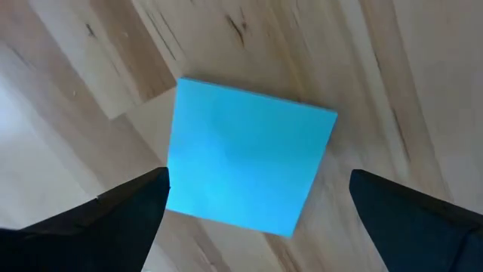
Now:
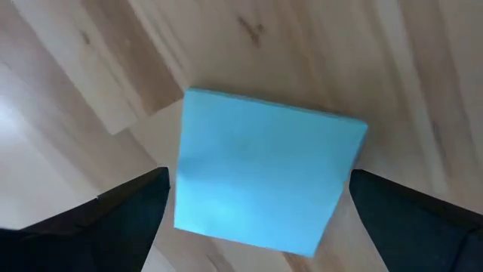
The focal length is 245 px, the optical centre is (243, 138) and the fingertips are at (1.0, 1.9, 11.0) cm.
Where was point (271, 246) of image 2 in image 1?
[252, 227]
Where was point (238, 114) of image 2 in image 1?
[224, 101]
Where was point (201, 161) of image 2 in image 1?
[190, 144]
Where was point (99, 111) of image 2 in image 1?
[99, 97]
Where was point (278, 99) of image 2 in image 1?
[260, 89]
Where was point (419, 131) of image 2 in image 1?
[381, 119]
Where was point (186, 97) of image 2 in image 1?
[179, 85]
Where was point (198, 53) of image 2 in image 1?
[190, 46]
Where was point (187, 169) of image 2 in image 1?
[179, 154]
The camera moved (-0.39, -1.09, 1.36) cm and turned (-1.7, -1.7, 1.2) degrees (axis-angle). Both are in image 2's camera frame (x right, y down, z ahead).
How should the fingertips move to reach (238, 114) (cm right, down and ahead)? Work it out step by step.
In image 1: (224, 101)
Lens distortion: small
With the camera's turn undone = (224, 101) rotated by (1.7, 1.7, -1.2) degrees = (230, 94)
Shift in y = 94 - 114 = -20 px
Pixels from centre = 94 - 138 = -44 px
Depth = (focal length * move down - pixels from centre * move ahead) / shift = (245 * (-1.09) - (-44) * 1.36) / (-20) = (-267.05 - (-59.84)) / (-20) = -207.21 / (-20) = 10.4 cm
Right of the camera = (x - centre x) * depth / focal length = (238 - 243) * 10.4 / 245 = -0.2 cm
Down from the camera = (y - centre y) * depth / focal length = (114 - 138) * 10.4 / 245 = -1.0 cm
Offset = (right, down, depth) - fingertips = (-0.2, -1.0, 10.4) - (1.0, 1.9, 11.0) = (-1.2, -2.9, -0.6) cm
Is that point where the fingertips would close? no
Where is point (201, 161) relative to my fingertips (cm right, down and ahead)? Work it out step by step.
In image 1: (190, 144)
Lens distortion: small
With the camera's turn undone = (190, 144) rotated by (1.7, 1.7, -1.2) degrees = (198, 138)
Shift in y = 138 - 161 = -23 px
Pixels from centre = 138 - 138 = 0 px
Depth = (focal length * move down - pixels from centre * move ahead) / shift = (245 * (-1.09) - 0 * 1.36) / (-23) = (-267.05 - 0) / (-23) = -267.05 / (-23) = 11.6 cm
Right of the camera = (x - centre x) * depth / focal length = (201 - 243) * 11.6 / 245 = -2.0 cm
Down from the camera = (y - centre y) * depth / focal length = (161 - 138) * 11.6 / 245 = 1.1 cm
Offset = (right, down, depth) - fingertips = (-2.0, 1.1, 11.6) - (1.0, 1.9, 11.0) = (-3.0, -0.8, 0.6) cm
Is that point where the fingertips would close? maybe
